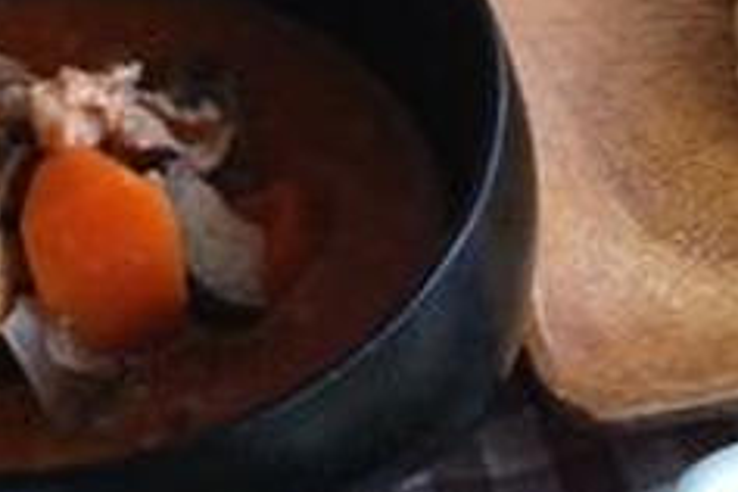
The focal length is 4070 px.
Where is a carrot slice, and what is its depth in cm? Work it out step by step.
Location: (104, 250)
Edges: (54, 151), (147, 344)
Size in the image = √((147 − 54)² + (344 − 151)²) = 214 px
Actual size ≈ 3.1 cm
Depth = focal length × actual size / size in the image = 4070 × 3.1 / 214 = 59.0 cm
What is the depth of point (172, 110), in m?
0.610
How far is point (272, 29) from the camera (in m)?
0.634
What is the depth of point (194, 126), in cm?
61.0
